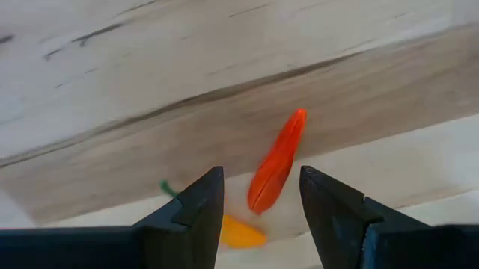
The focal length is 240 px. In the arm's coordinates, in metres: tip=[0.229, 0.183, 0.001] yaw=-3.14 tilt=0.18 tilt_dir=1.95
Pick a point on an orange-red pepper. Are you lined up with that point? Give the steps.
Orange-red pepper: at (278, 158)
Where the gripper would land: (267, 172)
Error right in the image ≈ 0.005 m
Error up in the image ≈ 0.007 m
Image right, in the arm's axes = (cos(yaw), sin(yaw)) = (cos(-3.14), sin(-3.14)) = (-1.000, -0.002)
Image up, in the arm's axes = (-sin(yaw), cos(yaw)) = (0.002, -1.000)
Move = error right · image right + error up · image up = 0.005 · (-1.000, -0.002) + 0.007 · (0.002, -1.000) = (-0.005, -0.007) m
Goal = tip + move = (0.229, 0.183) + (-0.005, -0.007) = (0.224, 0.176) m
Length of the move = √((-0.005)² + (-0.007)²) = 0.009 m
Lined up (within 0.02 m)? 0.009 < 0.02, so yes
